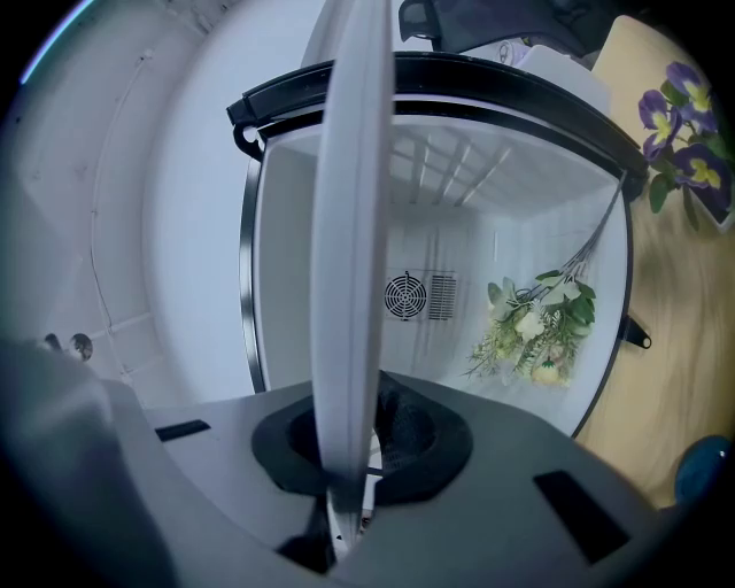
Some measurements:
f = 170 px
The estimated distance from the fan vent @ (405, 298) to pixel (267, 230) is 26.6 cm.
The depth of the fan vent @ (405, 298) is 33.7 cm.
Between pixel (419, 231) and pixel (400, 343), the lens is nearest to pixel (419, 231).
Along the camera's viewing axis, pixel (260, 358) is 15.9 cm out.
